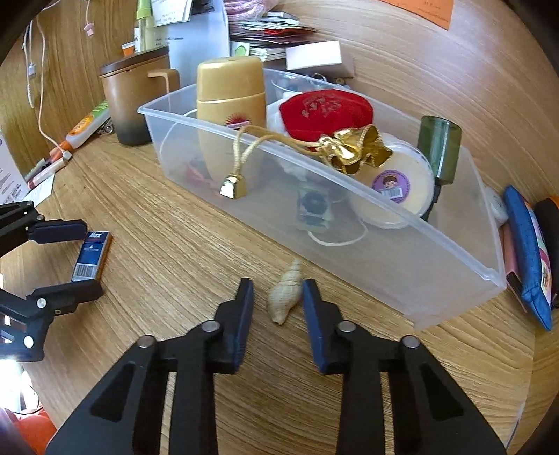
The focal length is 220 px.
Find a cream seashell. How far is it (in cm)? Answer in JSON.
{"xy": [284, 296], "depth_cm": 11.8}
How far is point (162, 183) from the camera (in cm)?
17.6
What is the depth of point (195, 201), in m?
0.167
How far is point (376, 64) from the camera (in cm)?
20.7
